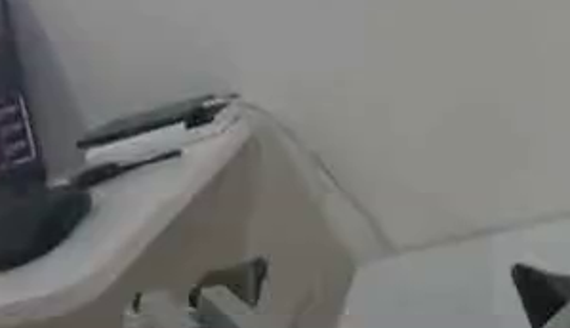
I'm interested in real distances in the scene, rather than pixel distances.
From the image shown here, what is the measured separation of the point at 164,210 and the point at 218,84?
24.6 cm

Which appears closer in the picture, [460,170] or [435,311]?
[435,311]

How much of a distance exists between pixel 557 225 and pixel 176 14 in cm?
47.2

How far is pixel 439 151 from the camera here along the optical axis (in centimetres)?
66.9

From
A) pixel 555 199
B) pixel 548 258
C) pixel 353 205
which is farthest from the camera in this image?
pixel 353 205

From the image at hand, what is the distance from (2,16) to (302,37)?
346 millimetres

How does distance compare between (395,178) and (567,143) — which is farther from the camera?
(395,178)

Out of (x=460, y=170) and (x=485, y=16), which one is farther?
(x=460, y=170)

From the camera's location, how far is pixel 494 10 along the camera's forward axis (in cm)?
59.8

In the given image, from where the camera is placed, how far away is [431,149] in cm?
67.1

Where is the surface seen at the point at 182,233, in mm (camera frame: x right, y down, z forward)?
(-124, 85, 811)

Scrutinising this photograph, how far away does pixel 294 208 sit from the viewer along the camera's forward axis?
750 millimetres

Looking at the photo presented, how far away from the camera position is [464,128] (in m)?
0.652

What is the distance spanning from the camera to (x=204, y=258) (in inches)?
32.13

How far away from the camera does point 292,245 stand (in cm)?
77.0

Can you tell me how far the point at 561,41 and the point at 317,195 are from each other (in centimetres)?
31.8

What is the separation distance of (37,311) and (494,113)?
0.453 metres

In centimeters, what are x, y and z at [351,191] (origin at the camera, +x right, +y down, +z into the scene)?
(7.9, 3.1, 71.9)

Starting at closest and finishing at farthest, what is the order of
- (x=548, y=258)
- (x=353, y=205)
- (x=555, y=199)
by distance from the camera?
(x=548, y=258) → (x=555, y=199) → (x=353, y=205)

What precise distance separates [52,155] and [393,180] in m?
0.428

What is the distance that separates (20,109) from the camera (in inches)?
29.39

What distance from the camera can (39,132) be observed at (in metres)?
0.819

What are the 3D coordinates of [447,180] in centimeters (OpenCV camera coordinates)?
(18.0, 1.8, 67.8)
